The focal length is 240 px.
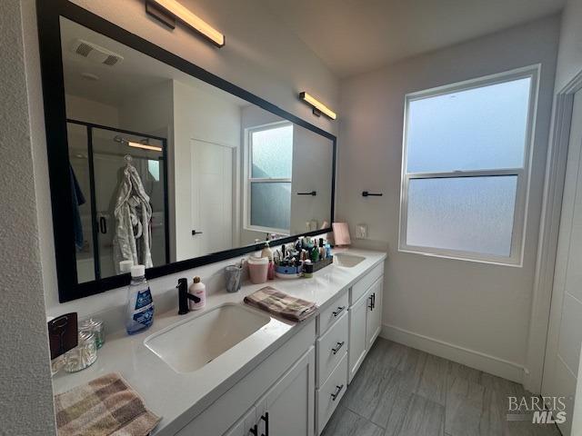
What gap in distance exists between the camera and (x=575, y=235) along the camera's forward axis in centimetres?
136

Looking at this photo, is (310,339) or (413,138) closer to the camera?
(310,339)

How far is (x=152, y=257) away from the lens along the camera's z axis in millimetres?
1028

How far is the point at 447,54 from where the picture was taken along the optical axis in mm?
1879

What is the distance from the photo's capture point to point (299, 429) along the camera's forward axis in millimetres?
1063

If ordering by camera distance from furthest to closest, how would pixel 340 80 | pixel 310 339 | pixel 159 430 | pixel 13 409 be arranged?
1. pixel 340 80
2. pixel 310 339
3. pixel 159 430
4. pixel 13 409

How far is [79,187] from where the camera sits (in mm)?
809

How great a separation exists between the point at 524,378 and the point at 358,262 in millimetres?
1396

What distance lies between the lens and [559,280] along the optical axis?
1.49m

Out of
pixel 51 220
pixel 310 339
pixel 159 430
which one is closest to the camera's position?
pixel 159 430

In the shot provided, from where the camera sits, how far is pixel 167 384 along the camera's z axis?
655mm

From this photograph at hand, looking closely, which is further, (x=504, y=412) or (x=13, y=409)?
(x=504, y=412)

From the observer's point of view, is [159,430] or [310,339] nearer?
[159,430]

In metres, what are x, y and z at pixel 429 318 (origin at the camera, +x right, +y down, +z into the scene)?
(1.22, 0.88, 2.07)

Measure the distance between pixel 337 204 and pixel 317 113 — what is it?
91cm

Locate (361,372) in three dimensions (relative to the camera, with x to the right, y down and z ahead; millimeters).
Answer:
(550, 1209, 1844)

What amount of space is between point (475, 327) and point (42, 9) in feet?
9.63

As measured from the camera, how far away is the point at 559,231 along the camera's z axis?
151 centimetres

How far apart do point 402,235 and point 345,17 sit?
1769mm

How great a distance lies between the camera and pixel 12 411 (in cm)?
33

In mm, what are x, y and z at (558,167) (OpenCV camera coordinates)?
(1707, -322, 1507)

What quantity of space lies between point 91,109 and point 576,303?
2507 millimetres

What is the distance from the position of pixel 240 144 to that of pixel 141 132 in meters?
0.57
